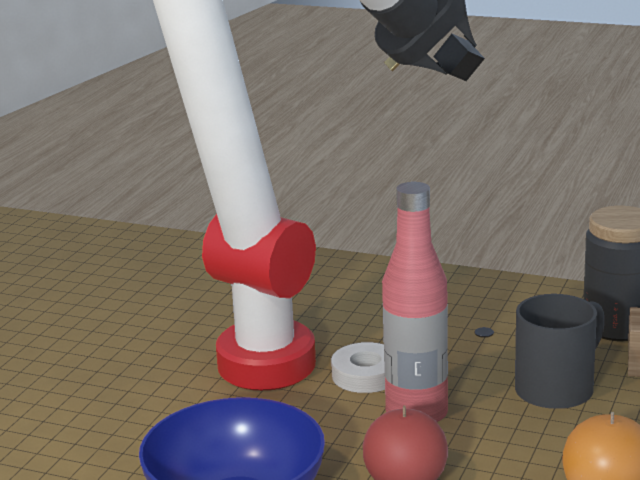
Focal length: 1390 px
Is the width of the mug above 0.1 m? nope
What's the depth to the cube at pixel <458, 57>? Around 1.60 m.
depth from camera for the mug About 1.30 m.
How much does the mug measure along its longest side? Roughly 0.11 m.
